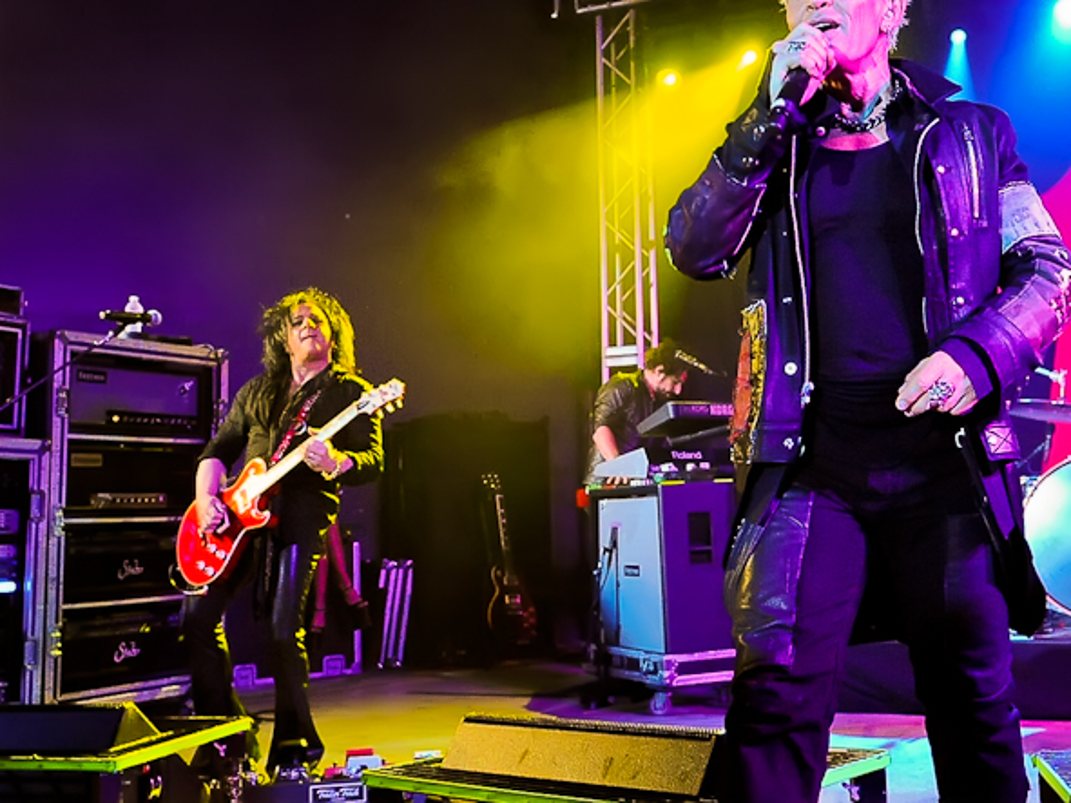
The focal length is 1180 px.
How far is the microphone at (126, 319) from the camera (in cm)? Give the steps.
Opposite edges: (98, 317), (162, 318)
Physical size across the view ≈ 29.2 cm
Size in pixels = √((162 - 98)² + (318 - 317)²) = 64 px
Distance from the camera = focal length · physical size / size in pixels = 1180 · 29.2 / 64 = 538.4 cm
